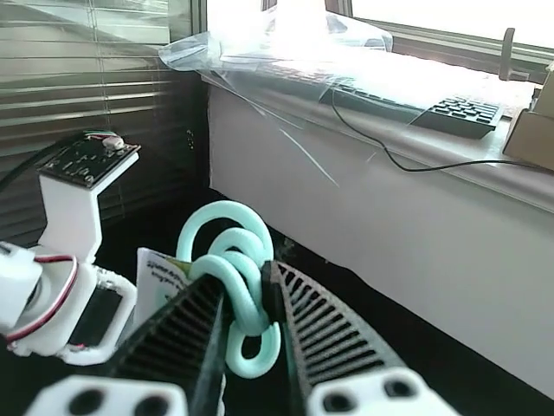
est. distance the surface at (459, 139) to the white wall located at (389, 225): 15.1 cm.
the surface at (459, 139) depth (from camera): 45.5 cm.
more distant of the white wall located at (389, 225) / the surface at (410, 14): The surface at (410, 14).
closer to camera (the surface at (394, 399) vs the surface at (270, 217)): The surface at (394, 399).
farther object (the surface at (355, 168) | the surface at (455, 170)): The surface at (355, 168).
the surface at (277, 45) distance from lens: 64.7 cm.
